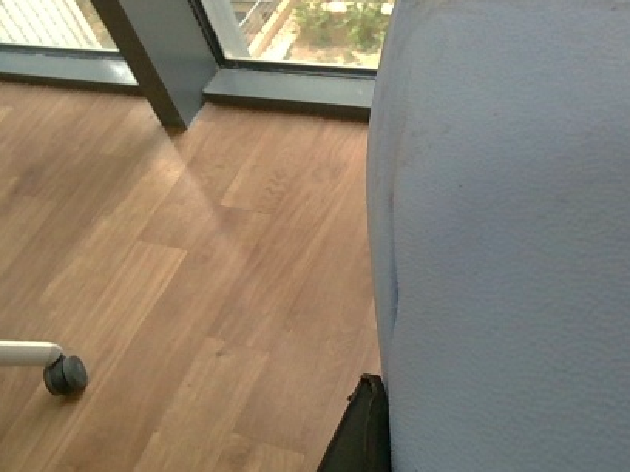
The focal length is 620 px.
deeper object, pixel 490,118 vs the chair caster at 65,375 ... chair caster at 65,375
est. distance the chair caster at 65,375 to pixel 345,451 (centimetres) ... 87
camera proximity pixel 345,451 vs pixel 159,463 ... pixel 345,451
